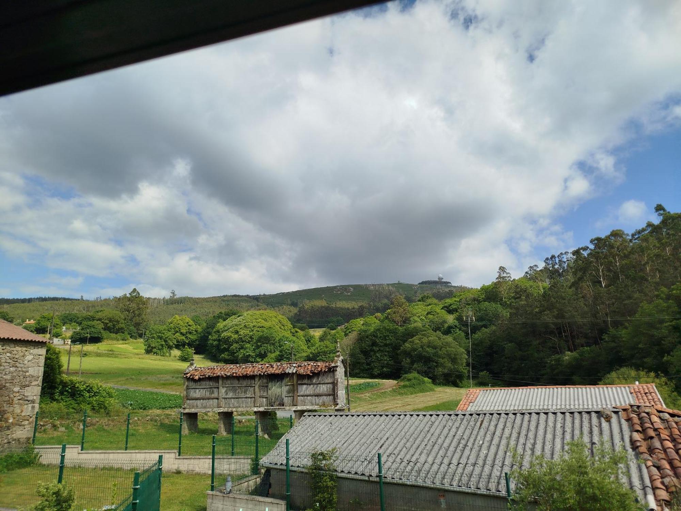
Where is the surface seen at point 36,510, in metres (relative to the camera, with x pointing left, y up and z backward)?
(5.77, -4.82, -8.08)

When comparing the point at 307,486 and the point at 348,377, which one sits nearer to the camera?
the point at 307,486

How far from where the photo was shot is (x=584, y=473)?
7.37 meters

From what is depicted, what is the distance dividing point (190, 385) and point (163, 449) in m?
7.33

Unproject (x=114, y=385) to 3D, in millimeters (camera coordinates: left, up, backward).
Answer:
(27438, -15759, -51844)

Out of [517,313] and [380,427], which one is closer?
[380,427]

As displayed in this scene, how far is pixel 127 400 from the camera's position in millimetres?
38531

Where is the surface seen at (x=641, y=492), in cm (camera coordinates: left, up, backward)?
(-672, -528, -952)

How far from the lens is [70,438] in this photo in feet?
74.0

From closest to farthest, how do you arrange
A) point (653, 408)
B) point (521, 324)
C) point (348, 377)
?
point (653, 408) < point (348, 377) < point (521, 324)

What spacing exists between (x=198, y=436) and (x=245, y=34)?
88.4 ft

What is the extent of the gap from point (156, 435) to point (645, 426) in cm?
2371

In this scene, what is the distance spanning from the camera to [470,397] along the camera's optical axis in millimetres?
25422

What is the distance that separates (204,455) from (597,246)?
67.1m

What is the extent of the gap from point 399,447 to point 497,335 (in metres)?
61.5

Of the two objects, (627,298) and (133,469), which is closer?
(133,469)

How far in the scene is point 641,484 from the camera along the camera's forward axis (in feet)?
32.2

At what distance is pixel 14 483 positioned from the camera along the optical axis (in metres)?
16.3

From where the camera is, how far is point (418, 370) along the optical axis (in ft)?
223

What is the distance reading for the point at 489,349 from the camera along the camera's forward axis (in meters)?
71.5

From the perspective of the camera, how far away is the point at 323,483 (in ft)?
43.5

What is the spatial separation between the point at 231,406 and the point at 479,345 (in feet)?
185

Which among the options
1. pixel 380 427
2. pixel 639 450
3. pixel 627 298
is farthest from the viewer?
pixel 627 298
